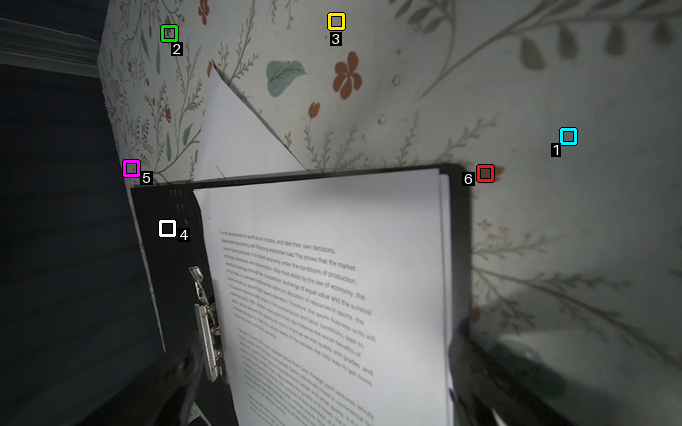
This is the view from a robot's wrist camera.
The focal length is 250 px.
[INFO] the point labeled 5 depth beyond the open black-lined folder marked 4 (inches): 2.9
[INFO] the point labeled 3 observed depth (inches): 4.2
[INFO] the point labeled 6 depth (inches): 3.3
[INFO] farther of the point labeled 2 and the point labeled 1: point labeled 2
